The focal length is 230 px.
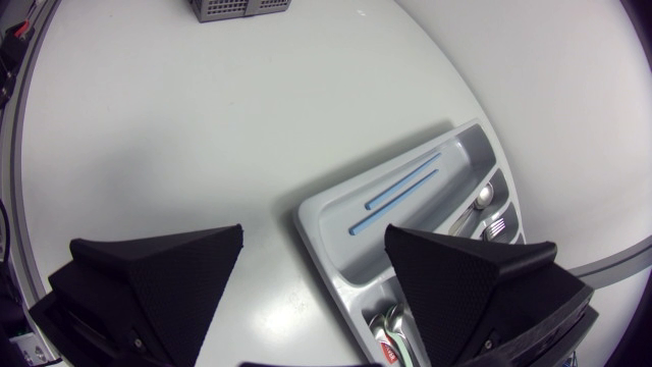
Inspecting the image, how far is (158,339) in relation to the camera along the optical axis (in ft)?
0.134

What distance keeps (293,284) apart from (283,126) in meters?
0.149

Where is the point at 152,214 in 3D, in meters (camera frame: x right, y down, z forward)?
(-0.133, 0.035, 0.151)

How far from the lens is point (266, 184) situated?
0.660 ft

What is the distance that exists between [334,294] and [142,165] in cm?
19.2

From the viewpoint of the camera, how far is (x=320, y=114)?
0.828 ft

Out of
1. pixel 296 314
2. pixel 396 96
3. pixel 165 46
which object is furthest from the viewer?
pixel 396 96

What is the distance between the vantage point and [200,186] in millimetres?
176

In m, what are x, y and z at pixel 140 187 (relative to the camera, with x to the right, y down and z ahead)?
(-0.148, 0.013, 0.153)

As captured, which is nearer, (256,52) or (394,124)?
(256,52)

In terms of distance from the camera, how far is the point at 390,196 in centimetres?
25.0

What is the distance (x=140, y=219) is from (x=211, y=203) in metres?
0.066

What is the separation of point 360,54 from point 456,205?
0.867 feet

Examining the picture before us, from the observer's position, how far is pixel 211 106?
203mm

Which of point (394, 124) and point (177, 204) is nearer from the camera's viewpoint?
point (177, 204)

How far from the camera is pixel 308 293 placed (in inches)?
7.13

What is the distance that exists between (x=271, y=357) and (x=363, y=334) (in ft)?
0.262

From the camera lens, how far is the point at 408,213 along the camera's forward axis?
25.4cm

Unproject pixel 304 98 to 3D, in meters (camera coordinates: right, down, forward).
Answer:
(-0.014, -0.083, 0.252)

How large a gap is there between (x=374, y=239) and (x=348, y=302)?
8.1 centimetres

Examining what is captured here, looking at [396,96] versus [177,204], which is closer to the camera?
[177,204]

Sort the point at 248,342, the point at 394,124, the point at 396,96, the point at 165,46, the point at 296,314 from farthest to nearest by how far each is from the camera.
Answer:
the point at 396,96 → the point at 394,124 → the point at 165,46 → the point at 296,314 → the point at 248,342

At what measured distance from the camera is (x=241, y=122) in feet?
0.693
